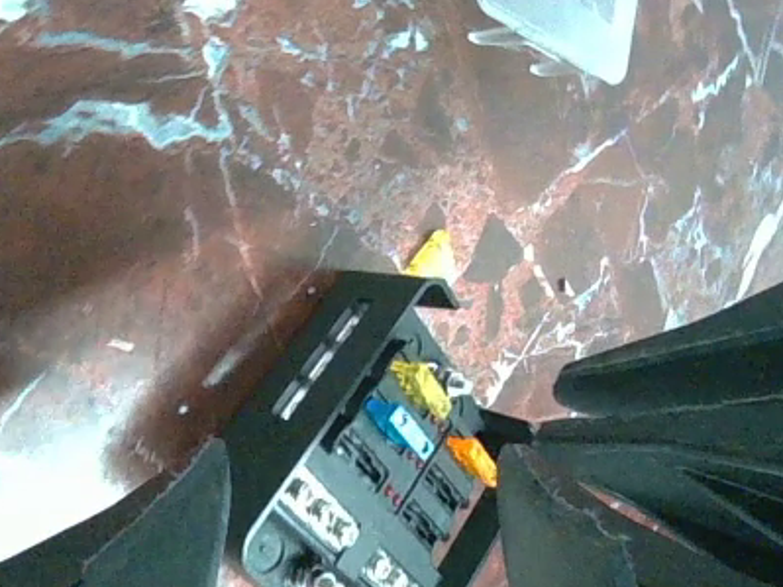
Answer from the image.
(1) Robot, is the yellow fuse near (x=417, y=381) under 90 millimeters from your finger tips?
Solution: yes
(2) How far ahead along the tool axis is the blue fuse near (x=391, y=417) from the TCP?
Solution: 0.032 meters
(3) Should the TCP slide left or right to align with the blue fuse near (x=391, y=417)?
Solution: right
